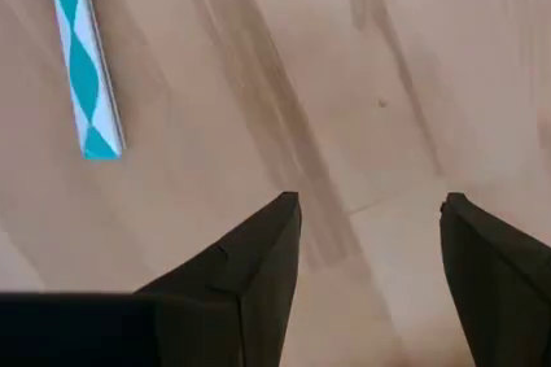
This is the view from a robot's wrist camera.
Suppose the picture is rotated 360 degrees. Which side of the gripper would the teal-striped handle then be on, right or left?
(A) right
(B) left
(B)
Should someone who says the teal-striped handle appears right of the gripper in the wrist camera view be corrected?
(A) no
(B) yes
(B)
